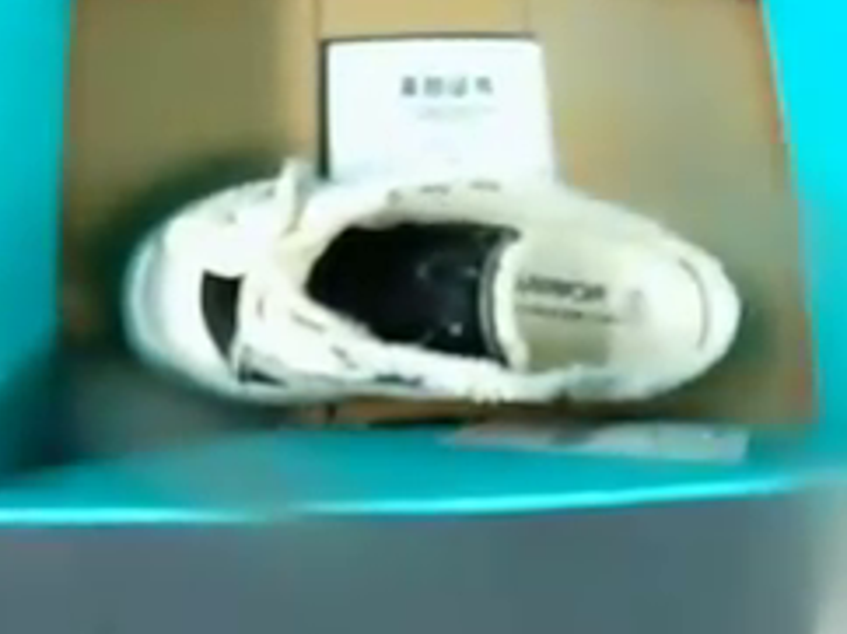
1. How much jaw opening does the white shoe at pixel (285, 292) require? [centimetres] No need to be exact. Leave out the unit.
8
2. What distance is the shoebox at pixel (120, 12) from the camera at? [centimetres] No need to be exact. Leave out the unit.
34
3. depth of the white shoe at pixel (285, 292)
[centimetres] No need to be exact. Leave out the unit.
26
